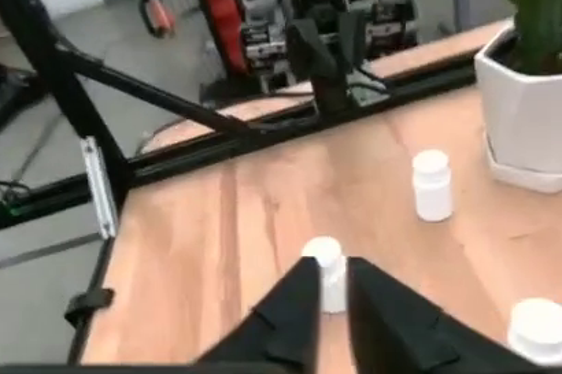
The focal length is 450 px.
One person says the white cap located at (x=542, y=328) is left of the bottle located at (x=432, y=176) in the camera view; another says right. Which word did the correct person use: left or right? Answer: right
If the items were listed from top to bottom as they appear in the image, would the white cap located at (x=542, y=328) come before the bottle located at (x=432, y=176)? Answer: no
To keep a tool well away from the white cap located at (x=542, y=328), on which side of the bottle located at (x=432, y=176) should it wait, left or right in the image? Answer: left
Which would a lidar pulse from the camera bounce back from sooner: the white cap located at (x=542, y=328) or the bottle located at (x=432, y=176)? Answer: the white cap
